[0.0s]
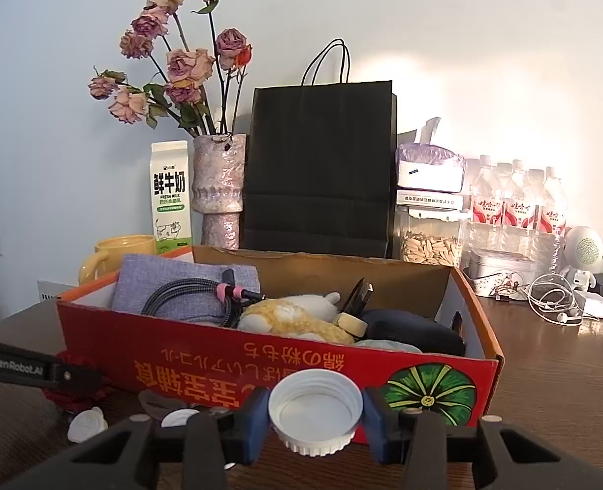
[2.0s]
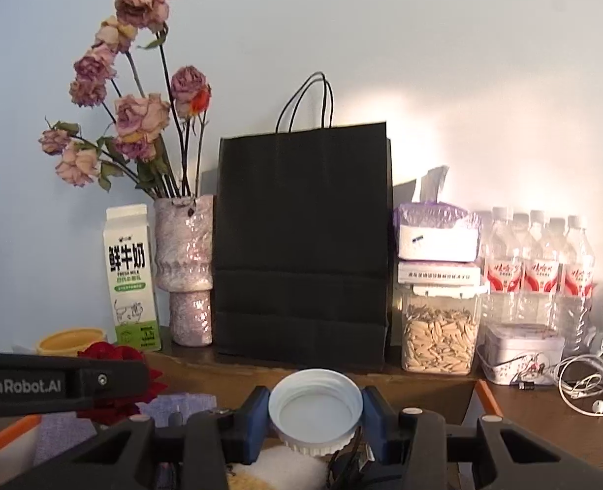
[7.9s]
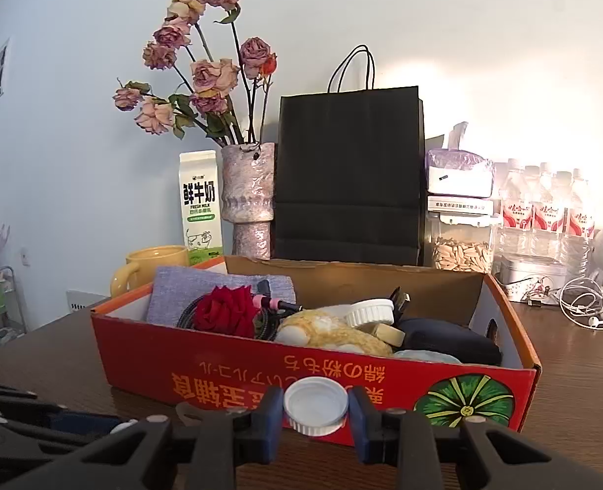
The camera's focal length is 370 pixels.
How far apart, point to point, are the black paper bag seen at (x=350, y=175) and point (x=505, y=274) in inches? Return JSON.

{"value_in": 11.5}

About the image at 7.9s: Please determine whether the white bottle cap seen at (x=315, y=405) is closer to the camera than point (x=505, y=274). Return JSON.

{"value": true}

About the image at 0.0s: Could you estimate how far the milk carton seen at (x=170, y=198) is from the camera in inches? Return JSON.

{"value_in": 25.1}

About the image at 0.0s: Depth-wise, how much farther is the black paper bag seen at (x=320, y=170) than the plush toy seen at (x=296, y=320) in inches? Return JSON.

{"value_in": 13.2}

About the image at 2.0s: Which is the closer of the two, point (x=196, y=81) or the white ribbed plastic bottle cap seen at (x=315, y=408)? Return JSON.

{"value": "white ribbed plastic bottle cap seen at (x=315, y=408)"}

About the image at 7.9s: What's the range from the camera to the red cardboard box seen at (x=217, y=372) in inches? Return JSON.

{"value_in": 8.8}

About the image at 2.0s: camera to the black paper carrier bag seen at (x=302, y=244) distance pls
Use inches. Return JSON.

{"value_in": 19.3}

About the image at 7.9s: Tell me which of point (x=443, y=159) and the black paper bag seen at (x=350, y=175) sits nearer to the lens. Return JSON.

{"value": "point (x=443, y=159)"}

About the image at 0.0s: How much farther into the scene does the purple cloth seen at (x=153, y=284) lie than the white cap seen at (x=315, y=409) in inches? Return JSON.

{"value_in": 8.0}

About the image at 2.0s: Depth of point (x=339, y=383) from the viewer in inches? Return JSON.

{"value_in": 5.3}

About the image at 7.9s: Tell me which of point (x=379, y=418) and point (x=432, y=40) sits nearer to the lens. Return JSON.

{"value": "point (x=379, y=418)"}

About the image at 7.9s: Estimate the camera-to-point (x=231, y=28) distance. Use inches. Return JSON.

{"value_in": 28.6}

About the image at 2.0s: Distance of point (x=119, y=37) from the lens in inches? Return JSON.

{"value_in": 17.9}

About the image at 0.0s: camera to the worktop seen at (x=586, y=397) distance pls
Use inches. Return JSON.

{"value_in": 9.0}

